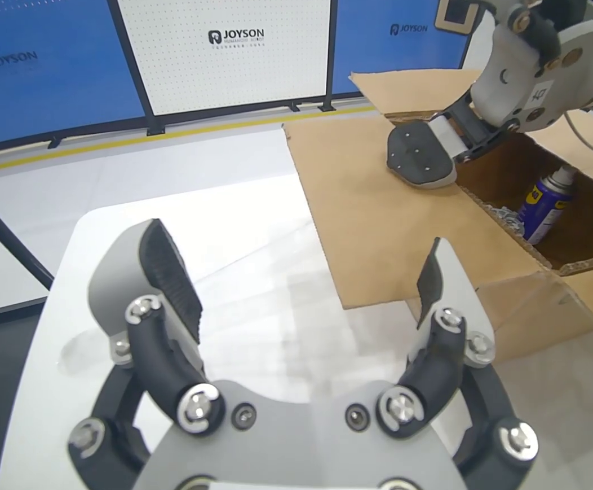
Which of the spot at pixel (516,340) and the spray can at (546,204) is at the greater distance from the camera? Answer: spray can at (546,204)
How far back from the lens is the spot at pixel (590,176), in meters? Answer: 0.250
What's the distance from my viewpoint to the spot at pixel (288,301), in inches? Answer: 12.6
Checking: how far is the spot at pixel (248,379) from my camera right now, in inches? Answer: 10.4
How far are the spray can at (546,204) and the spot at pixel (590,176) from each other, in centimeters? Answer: 6.9
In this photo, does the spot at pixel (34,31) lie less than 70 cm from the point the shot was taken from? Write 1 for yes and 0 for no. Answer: 0
